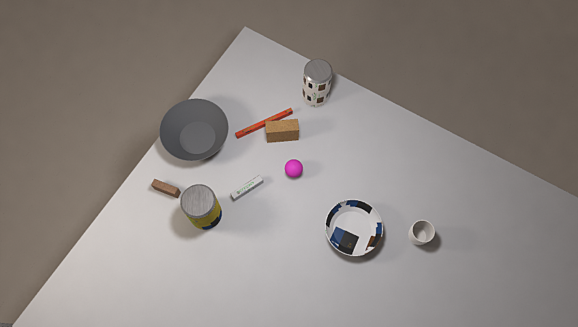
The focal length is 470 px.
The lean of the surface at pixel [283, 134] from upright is 1 degree.
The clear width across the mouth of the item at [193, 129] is 16 centimeters.
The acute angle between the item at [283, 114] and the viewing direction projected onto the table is 62 degrees.
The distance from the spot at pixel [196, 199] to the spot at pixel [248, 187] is 14 centimeters.
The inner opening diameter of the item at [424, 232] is 5 centimeters.
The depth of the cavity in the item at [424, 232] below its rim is 5 centimeters.
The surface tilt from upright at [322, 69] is 90 degrees.
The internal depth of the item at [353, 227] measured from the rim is 3 centimeters.
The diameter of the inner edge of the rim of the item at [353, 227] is 12 centimeters.
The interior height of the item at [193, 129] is 5 centimeters.
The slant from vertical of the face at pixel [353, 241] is 90 degrees.
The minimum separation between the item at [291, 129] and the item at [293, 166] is 6 centimeters.
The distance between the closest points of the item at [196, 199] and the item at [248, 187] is 3 centimeters.
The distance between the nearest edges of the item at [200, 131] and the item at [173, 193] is 6 centimeters.
